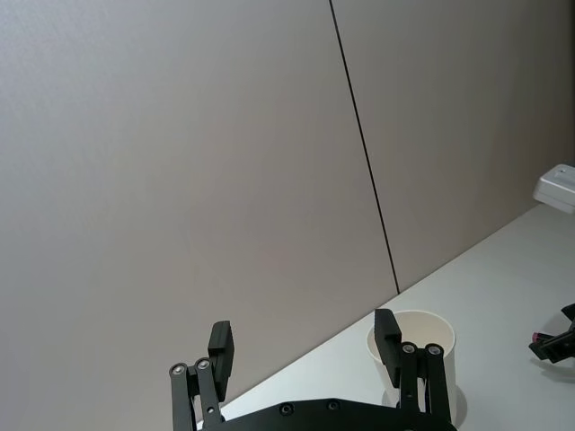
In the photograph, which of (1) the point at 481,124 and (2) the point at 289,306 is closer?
(2) the point at 289,306

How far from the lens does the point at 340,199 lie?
0.541 m

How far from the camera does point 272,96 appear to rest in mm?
469

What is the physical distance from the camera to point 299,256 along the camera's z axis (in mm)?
520

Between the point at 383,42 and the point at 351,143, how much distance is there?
0.527 ft

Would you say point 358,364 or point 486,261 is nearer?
point 358,364

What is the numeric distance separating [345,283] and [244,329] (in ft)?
0.576

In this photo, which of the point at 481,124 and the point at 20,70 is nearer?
the point at 20,70

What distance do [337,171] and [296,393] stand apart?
0.320 metres

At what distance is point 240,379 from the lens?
1.630 feet

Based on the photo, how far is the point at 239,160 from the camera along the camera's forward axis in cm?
45.9

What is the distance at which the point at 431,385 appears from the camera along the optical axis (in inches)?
5.53

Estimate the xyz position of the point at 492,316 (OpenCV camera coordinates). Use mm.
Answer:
(292, 152, 502)

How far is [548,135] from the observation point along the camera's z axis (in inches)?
29.09

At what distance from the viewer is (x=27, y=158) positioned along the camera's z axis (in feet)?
1.144

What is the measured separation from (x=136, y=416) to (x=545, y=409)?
1.527ft

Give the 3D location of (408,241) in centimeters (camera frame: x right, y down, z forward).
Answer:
(20.9, 5.4, 61.6)

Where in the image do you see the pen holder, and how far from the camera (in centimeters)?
(424, 328), 38.7 centimeters
